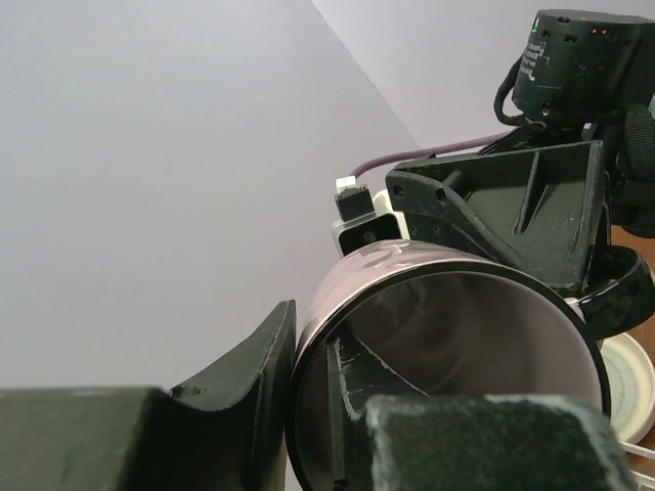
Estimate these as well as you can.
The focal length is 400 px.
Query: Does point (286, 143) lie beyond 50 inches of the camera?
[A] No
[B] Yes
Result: A
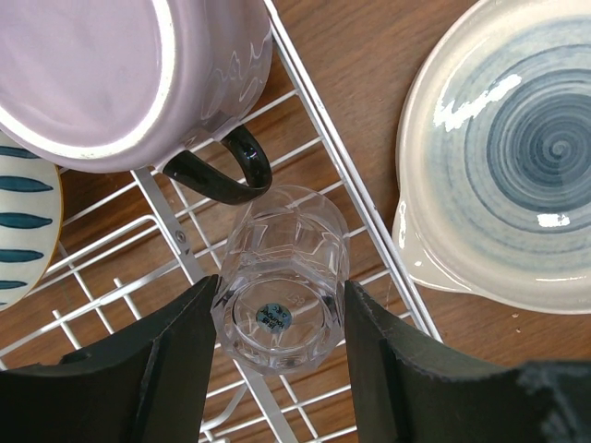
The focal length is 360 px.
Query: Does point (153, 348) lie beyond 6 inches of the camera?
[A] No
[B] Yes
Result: A
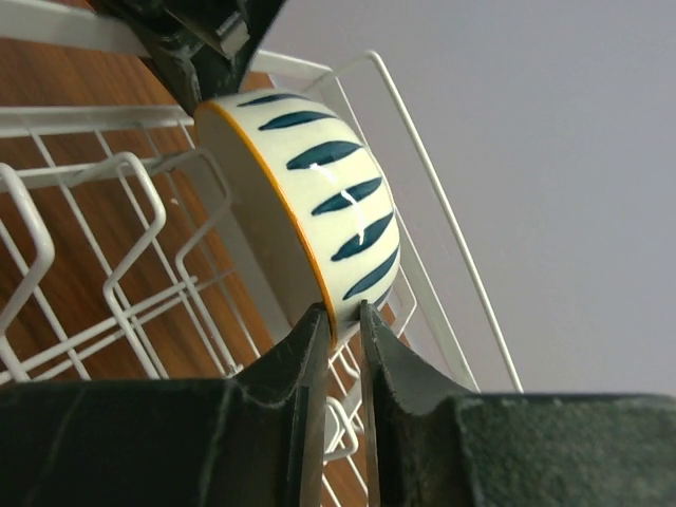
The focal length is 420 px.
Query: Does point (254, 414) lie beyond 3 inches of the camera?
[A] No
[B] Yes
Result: A
